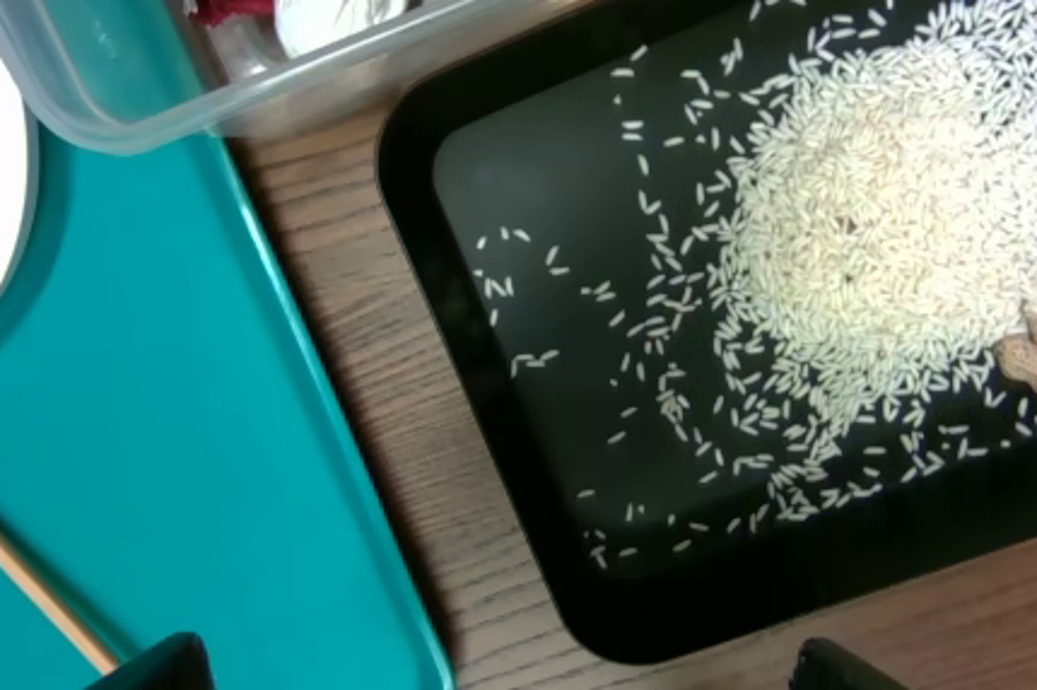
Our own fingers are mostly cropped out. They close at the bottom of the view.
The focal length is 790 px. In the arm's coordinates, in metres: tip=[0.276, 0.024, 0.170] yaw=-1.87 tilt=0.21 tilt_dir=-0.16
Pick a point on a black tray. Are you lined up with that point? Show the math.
Black tray: pixel (507, 155)
Where the gripper would land: (514, 380)
Gap right in the image ≈ -0.002 m
Gap up in the image ≈ 0.072 m
Image right, in the arm's axes = (cos(yaw), sin(yaw)) = (cos(-1.87), sin(-1.87)) = (-0.295, -0.956)
Image up, in the arm's axes = (-sin(yaw), cos(yaw)) = (0.956, -0.295)
Move = gap right × image right + gap up × image up = -0.002 × (-0.295, -0.956) + 0.072 × (0.956, -0.295) = (0.069, -0.019) m
New position = tip + move = (0.276, 0.024) + (0.069, -0.019) = (0.345, 0.005) m
Length of the move = √(0.069² + (-0.019)²) = 0.072 m
Lined up (within 0.02 m)? 0.072 ≥ 0.02, so no
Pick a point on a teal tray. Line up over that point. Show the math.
Teal tray: pixel (126, 416)
Where the gripper would land: (514, 380)
Gap right in the image ≈ -0.137 m
Gap up in the image ≈ -0.015 m
Image right, in the arm's axes = (cos(yaw), sin(yaw)) = (cos(-1.87), sin(-1.87)) = (-0.295, -0.956)
Image up, in the arm's axes = (-sin(yaw), cos(yaw)) = (0.956, -0.295)
Move = gap right × image right + gap up × image up = -0.137 × (-0.295, -0.956) + (-0.015) × (0.956, -0.295) = (0.026, 0.135) m
New position = tip + move = (0.276, 0.024) + (0.026, 0.135) = (0.302, 0.159) m
Length of the move = √(0.026² + 0.135²) = 0.137 m
Already lined up (within 0.02 m)? 0.137 ≥ 0.02, so no
